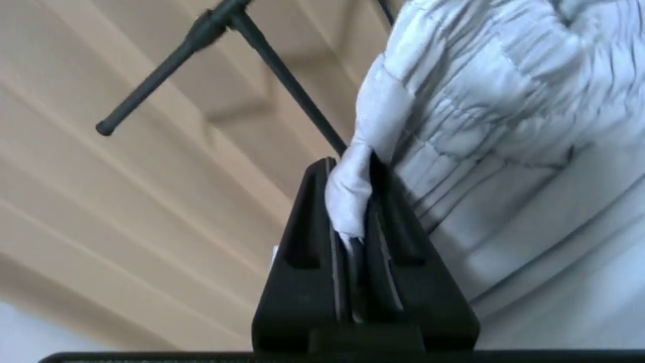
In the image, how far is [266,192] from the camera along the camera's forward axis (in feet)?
2.820

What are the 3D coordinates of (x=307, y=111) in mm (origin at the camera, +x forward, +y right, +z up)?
(507, -11, 111)

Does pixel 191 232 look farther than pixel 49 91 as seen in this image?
Yes

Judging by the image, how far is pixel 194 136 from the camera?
792 mm

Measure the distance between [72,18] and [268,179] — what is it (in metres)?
0.496

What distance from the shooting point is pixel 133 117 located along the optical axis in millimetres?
767

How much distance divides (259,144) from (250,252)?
1.329 feet

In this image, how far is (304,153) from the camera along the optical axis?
32.01 inches

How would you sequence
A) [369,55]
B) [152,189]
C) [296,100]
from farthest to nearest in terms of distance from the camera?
[152,189] → [369,55] → [296,100]

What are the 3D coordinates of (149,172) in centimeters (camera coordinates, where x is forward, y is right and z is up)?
(82.4, -41.2, 2.8)

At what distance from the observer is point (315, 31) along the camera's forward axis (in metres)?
0.649

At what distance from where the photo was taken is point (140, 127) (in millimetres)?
779

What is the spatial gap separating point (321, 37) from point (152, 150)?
48.1cm

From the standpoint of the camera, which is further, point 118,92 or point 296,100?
point 118,92

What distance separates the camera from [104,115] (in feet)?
2.464

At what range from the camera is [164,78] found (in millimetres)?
490

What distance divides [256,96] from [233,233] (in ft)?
1.419

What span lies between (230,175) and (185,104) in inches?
10.07

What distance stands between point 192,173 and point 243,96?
275mm

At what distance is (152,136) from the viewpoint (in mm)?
791

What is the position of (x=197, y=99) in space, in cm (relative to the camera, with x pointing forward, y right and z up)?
(67.3, -24.0, 17.2)

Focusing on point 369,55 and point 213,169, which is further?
point 213,169

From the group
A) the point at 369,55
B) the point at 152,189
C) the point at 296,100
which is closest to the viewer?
the point at 296,100
